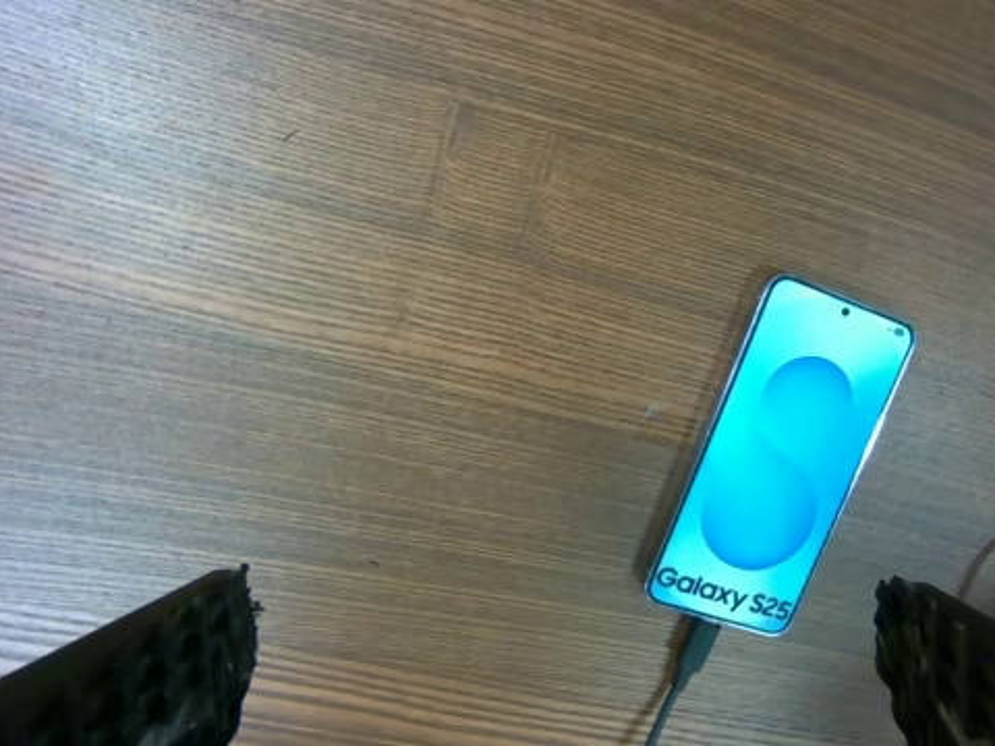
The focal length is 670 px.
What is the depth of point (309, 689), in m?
0.27
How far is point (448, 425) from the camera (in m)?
0.26
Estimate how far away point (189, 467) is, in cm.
24.9
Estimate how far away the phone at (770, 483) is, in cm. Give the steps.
Physical size ≈ 14.6 cm
Opposite edges: (714, 620), (847, 299)
Size in the image = √((847 − 714)² + (620 − 299)²) = 347 px
Depth = focal length × physical size ÷ size in the image = 670 × 14.6 ÷ 347 = 28.2 cm
